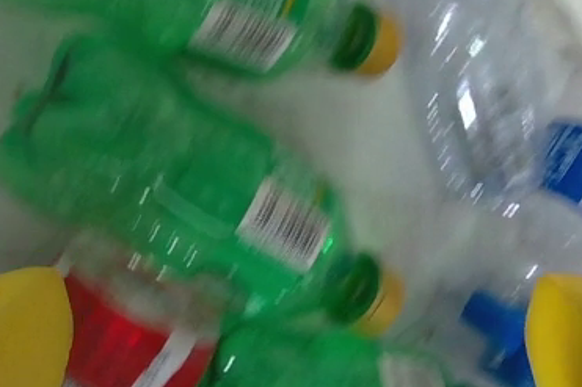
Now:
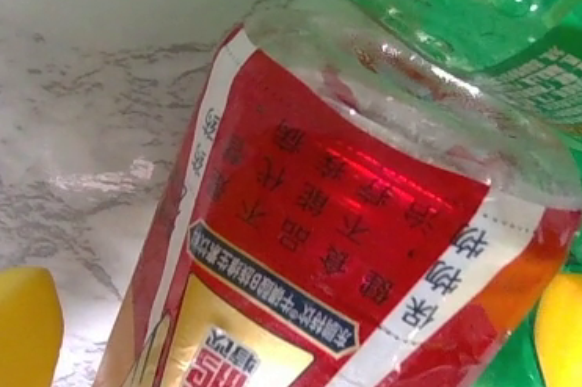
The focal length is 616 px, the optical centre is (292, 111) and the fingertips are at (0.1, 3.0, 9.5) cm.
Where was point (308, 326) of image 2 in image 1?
out of view
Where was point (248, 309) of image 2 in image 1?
out of view
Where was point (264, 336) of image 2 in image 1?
out of view
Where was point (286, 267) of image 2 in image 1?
[77, 375]
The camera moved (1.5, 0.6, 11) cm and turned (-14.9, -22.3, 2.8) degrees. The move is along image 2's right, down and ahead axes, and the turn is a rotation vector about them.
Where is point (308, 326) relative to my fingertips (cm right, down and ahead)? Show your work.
In image 1: out of view, so can't triangulate
Depth by eye ≈ 8.2 cm
Right of the camera = (x − centre x) × depth / focal length = (308 − 292) × 8.2 / 616 = 0.2 cm
Down from the camera = (y − centre y) × depth / focal length = (326 − 111) × 8.2 / 616 = 2.9 cm
From the fingertips = (right, down, depth) − fingertips = (0.2, 2.9, 8.2) − (0.1, 3.0, 9.5) = (0.1, -0.1, -1.3) cm
Between the fingers? yes
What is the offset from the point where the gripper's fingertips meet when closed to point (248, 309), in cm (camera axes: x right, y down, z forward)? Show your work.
In image 1: out of view, so can't triangulate
Depth by eye ≈ 8.4 cm
Right of the camera = (x − centre x) × depth / focal length = (248 − 292) × 8.4 / 616 = -0.6 cm
Down from the camera = (y − centre y) × depth / focal length = (309 − 111) × 8.4 / 616 = 2.7 cm
From the fingertips = (right, down, depth) − fingertips = (-0.6, 2.7, 8.4) − (0.1, 3.0, 9.5) = (-0.7, -0.3, -1.1) cm
Between the fingers? yes
